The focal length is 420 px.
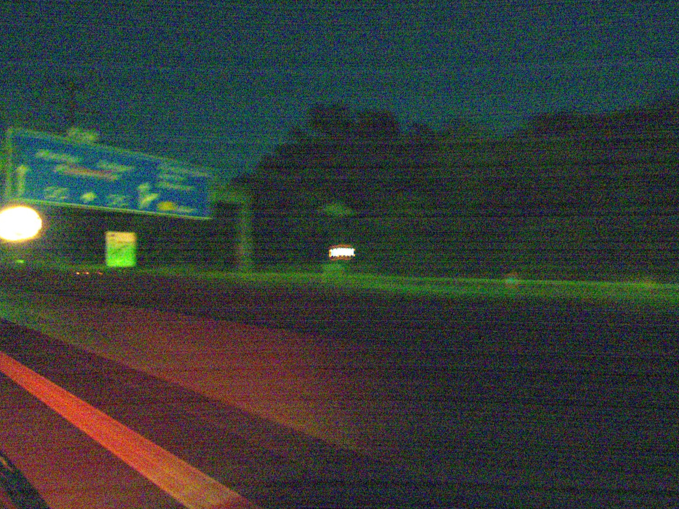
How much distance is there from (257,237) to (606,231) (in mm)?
34902

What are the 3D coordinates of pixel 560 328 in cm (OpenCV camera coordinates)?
(140, 46, 269)

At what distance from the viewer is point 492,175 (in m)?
31.8

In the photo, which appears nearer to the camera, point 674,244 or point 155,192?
point 674,244

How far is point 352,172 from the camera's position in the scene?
1653 inches

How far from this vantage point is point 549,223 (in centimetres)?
2389

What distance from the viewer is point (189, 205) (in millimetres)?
34667

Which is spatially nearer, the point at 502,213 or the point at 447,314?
the point at 447,314

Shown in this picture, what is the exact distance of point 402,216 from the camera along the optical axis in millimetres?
28950

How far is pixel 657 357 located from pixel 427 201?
26.1 meters

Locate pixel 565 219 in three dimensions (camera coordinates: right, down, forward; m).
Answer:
(13.50, -2.00, 25.40)

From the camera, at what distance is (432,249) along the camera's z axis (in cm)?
2863

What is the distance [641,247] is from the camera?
71.3 ft

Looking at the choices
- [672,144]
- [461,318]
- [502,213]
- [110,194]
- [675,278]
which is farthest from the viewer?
[502,213]

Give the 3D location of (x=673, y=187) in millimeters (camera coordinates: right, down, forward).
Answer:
(17928, -3502, 22817)

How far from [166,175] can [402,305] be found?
33.4 m

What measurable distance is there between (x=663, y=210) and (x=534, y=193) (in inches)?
416

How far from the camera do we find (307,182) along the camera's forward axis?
44353 millimetres

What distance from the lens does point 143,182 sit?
105 ft

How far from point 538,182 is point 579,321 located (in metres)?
27.5

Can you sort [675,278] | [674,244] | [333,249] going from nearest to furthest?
[675,278] → [674,244] → [333,249]

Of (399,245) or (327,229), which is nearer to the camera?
(399,245)

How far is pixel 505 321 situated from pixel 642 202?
2275 centimetres
